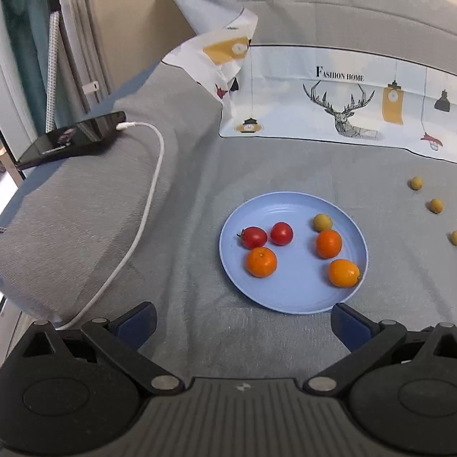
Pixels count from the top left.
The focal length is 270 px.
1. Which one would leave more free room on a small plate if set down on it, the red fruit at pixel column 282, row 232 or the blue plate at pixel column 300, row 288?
The red fruit.
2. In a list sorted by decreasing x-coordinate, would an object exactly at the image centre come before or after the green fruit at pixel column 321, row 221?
After.
